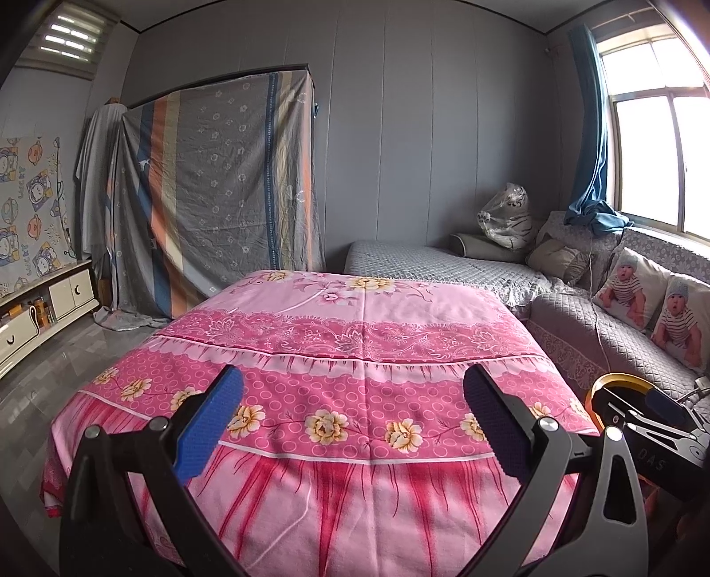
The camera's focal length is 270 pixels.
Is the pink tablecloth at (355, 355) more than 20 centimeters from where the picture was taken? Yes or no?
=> Yes
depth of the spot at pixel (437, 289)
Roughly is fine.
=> 70 centimeters
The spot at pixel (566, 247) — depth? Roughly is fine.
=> 146 centimeters
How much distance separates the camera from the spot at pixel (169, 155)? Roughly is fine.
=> 132 centimeters
